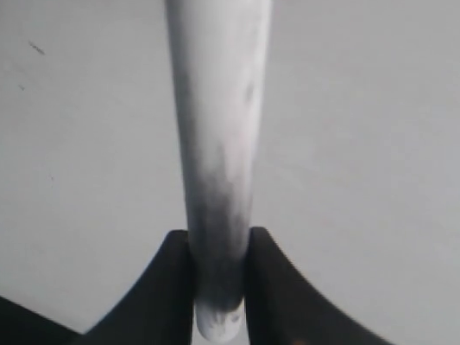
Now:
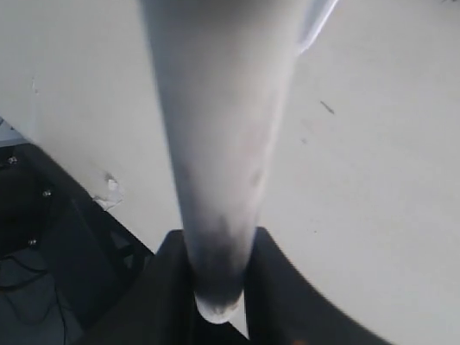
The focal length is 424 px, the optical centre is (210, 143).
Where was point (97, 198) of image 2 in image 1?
out of view
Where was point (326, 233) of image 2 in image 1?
[65, 180]
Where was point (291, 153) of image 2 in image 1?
[13, 103]
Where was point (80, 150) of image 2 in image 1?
out of view
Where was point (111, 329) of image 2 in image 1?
on the gripper
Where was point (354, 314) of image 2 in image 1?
[106, 251]
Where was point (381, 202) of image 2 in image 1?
[106, 137]
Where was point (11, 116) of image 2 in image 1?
out of view
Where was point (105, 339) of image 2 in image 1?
on the gripper
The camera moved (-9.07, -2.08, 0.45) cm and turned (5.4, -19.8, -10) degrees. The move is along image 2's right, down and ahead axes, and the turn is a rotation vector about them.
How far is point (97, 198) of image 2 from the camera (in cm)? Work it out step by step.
Match in image 1: out of view, so can't triangulate
Estimated depth ~ 48.2 cm
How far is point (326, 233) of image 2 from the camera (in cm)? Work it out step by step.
Match in image 1: (65, 180)
Lens distortion: small
Corrected for the turn = (65, 180) rotated by (-5.4, 19.8, 10) degrees = (208, 205)
Parallax in x = 208 - 326 = -118 px
Pixels from centre = 208 - 210 = -2 px
Depth = (focal length * move right - pixels from centre * move ahead) / parallax = (424 * (-9.07) - (-2) * 0.45) / (-118) = (-3845.68 - (-0.9)) / (-118) = -3844.78 / (-118) = 32.6 cm
